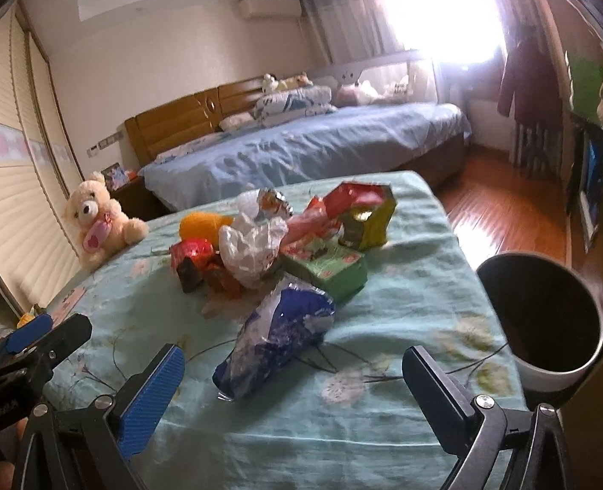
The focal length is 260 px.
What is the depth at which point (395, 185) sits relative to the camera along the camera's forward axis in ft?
1.406

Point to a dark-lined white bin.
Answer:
[543,310]

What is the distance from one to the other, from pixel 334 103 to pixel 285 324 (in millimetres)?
2553

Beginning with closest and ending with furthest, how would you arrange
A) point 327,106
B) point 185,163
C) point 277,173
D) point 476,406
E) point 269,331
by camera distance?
point 476,406
point 269,331
point 277,173
point 185,163
point 327,106

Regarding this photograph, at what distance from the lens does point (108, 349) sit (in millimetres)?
241

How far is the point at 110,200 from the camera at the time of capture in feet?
1.597

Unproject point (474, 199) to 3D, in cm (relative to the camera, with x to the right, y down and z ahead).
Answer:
(103.1, -29.5, 131.0)

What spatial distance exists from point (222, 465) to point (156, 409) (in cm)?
9.5

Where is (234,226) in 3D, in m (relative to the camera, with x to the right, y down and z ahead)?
(-0.088, -0.026, 0.337)

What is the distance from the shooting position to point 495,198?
4.188ft

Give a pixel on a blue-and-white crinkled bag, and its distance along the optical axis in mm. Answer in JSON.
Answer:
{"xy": [278, 336], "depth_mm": 168}

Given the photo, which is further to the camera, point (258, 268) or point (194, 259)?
point (194, 259)

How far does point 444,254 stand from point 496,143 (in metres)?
2.562

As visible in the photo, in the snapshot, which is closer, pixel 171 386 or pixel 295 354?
pixel 171 386

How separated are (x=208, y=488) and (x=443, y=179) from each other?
1.728 metres

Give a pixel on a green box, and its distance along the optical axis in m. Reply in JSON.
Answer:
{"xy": [325, 268], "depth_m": 0.237}

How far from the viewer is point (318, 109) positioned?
1.823 metres

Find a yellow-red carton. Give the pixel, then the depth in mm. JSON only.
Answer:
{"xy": [368, 214], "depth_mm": 276}

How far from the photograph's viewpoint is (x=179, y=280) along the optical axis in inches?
13.28

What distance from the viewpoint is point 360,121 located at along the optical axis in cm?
94.0

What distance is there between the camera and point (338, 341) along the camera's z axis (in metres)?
0.197
